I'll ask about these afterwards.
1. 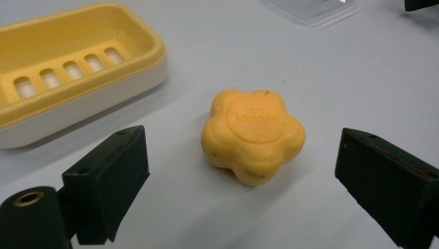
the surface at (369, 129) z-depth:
0.23 metres
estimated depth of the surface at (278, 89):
0.25 metres
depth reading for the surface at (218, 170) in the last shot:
0.19 metres
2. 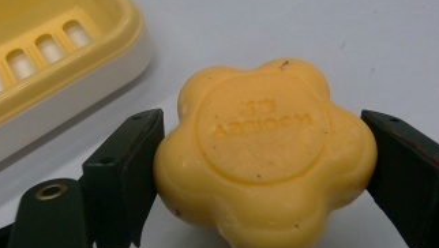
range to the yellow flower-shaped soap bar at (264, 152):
0.08 metres
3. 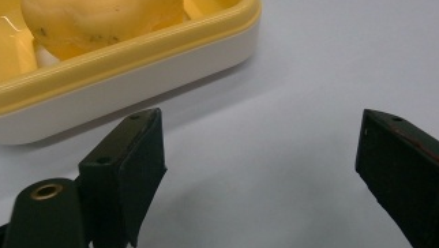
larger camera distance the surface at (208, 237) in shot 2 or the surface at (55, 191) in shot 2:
The surface at (208, 237) in shot 2
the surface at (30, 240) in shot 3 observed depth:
0.05 metres
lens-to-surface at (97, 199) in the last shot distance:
0.07 metres
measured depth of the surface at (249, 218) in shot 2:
0.07 metres
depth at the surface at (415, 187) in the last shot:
0.07 metres
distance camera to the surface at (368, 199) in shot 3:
0.17 metres
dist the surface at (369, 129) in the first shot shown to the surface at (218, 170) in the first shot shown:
0.16 metres
